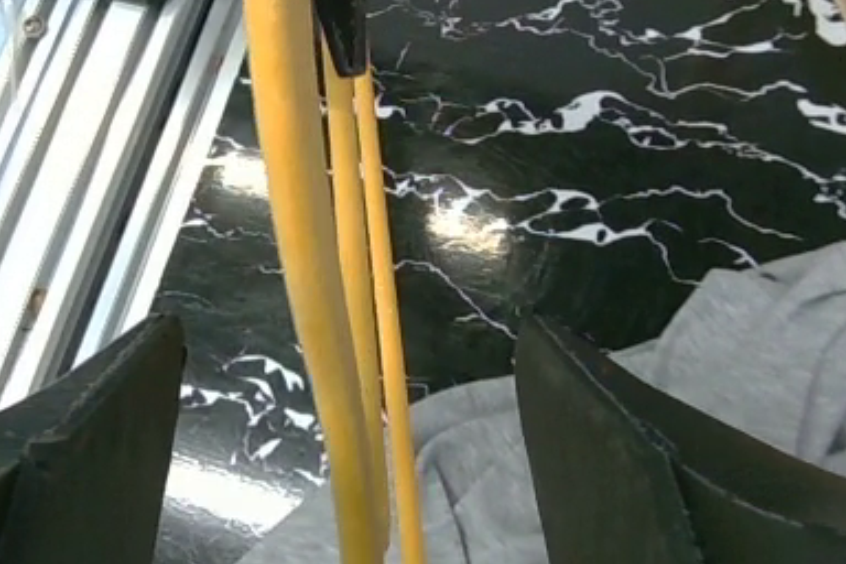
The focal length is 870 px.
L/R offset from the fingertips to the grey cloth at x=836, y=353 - 170 millimeters to the right
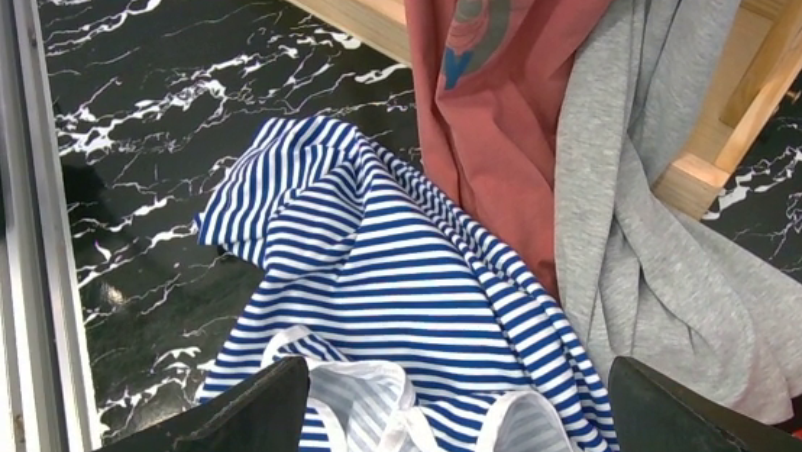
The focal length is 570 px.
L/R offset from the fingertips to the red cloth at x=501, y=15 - 25 millimeters to the right
